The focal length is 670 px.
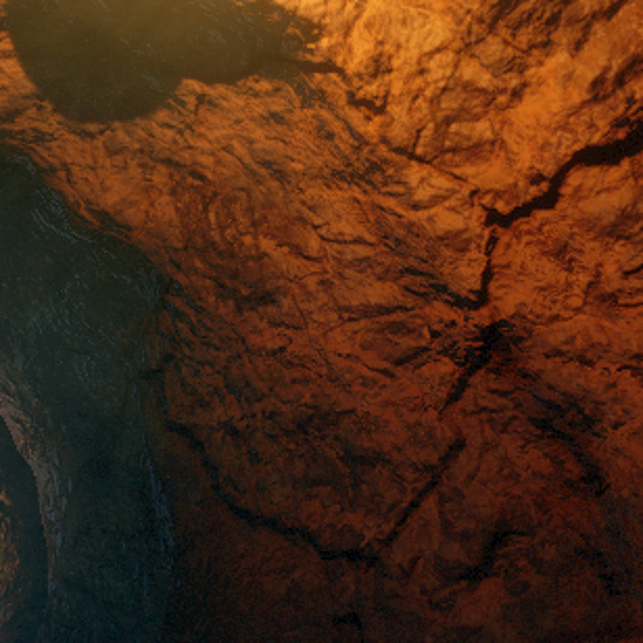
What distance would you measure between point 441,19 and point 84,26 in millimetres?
2308

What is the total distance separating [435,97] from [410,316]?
1.47 metres

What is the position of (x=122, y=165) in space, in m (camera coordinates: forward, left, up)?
(5.17, 1.56, 1.22)

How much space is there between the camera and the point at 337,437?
5.00 meters

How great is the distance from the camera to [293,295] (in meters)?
5.02

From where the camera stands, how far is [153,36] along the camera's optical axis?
432 cm

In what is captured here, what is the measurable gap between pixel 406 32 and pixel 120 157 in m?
2.43

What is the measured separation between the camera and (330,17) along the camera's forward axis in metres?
3.76

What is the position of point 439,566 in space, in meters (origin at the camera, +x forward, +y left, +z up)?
(4.16, -0.72, -1.50)

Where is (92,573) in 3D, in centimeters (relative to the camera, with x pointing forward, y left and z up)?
(696, 236, -259)

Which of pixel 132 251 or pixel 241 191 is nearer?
pixel 241 191

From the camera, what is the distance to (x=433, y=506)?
4.35m

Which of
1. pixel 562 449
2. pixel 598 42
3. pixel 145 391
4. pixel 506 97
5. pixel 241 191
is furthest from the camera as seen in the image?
pixel 145 391

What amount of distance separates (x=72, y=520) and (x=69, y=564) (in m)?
0.51

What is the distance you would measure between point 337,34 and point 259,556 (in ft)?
11.7

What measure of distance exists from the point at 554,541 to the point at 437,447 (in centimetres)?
90

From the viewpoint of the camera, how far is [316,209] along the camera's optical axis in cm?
478

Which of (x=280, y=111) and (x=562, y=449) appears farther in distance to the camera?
(x=280, y=111)

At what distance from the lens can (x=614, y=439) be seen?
3693 mm

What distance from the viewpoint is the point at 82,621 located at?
23.2 feet

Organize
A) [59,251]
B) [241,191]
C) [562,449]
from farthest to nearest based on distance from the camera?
1. [59,251]
2. [241,191]
3. [562,449]

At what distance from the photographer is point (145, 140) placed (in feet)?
16.7

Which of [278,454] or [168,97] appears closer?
[168,97]
